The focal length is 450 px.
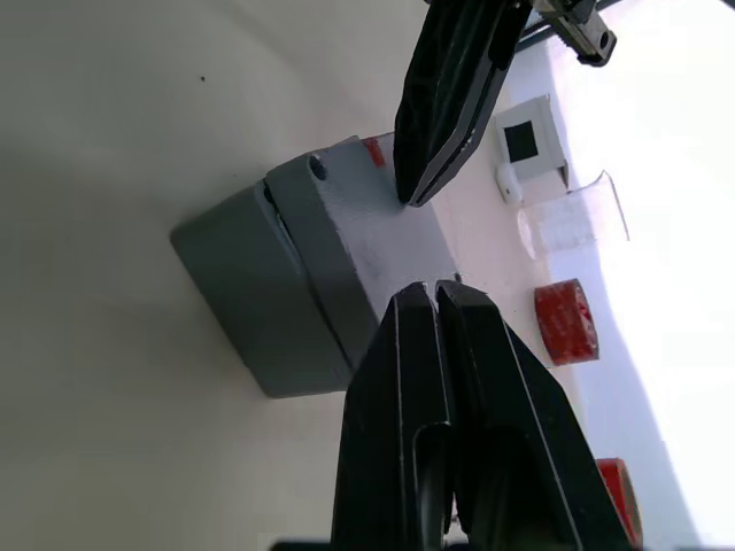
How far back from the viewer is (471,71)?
130mm

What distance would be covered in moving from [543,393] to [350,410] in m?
0.028

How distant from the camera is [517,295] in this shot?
49.9 cm

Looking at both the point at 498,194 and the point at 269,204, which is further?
the point at 498,194

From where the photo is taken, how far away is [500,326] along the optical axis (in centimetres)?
7.3

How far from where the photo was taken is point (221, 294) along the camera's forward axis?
0.460 feet

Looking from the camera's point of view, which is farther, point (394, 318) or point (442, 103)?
point (442, 103)

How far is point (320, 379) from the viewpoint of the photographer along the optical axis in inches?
5.50

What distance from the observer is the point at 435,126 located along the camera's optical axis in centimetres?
13.4

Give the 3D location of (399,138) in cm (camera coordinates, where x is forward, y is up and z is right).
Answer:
(14.7, 4.3, 1.0)

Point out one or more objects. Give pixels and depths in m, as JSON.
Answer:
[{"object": "box", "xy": [247, 293], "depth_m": 0.136}]

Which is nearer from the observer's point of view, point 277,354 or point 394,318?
point 394,318

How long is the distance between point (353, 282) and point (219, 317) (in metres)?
0.052

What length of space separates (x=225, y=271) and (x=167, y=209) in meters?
0.030

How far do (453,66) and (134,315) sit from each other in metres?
0.115

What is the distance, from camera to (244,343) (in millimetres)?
146

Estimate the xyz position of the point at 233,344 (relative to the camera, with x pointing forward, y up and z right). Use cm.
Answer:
(14.8, -2.4, -4.4)

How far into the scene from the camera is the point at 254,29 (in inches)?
8.56
